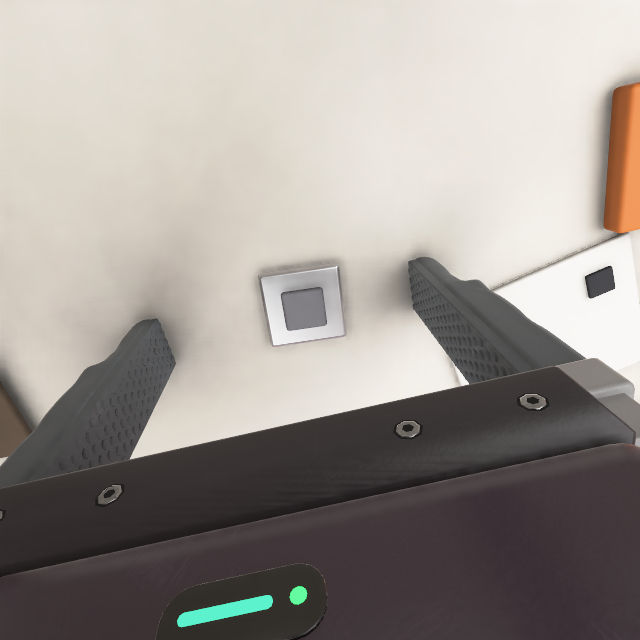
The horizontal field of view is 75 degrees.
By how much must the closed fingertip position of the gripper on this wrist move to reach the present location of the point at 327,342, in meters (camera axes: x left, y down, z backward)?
(-0.017, 0.013, -0.007)

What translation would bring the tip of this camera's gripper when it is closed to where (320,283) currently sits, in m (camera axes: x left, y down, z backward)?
(-0.014, -0.013, 0.009)

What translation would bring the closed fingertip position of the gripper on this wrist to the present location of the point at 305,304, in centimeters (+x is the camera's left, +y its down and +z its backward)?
(-0.8, -0.4, 0.9)

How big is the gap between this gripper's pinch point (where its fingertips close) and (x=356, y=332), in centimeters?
3.3

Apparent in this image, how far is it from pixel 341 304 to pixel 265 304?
0.033m

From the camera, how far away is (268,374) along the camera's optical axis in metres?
0.197

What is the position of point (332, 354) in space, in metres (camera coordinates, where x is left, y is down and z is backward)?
(-0.006, 0.016, -0.195)

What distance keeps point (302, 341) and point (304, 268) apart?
3.4cm

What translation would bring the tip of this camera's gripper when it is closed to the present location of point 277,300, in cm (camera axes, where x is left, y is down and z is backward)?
(0.4, -0.6, 0.7)

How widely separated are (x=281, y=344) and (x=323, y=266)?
0.132 feet

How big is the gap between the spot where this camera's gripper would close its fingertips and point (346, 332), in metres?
0.027

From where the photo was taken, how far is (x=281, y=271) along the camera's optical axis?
6.86 inches

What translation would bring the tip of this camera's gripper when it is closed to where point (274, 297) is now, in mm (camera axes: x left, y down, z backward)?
(5, -7, 8)

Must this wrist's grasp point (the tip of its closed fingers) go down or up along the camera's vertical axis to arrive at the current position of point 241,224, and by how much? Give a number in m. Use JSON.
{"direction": "up", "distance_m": 0.036}

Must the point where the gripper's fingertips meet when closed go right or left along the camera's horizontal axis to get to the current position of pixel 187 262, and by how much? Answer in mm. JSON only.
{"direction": "left", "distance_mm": 41}

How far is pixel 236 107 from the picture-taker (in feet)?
0.496

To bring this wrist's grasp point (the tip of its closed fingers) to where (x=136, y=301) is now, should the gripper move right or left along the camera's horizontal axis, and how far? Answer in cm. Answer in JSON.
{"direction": "left", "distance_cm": 6.4}

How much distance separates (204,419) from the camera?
8.04 inches

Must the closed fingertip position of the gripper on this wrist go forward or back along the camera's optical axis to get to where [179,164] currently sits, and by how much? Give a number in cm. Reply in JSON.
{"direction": "back", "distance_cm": 2.8}

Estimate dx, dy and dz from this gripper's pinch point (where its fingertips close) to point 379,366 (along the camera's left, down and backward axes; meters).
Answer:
(-0.043, 0.025, -0.014)
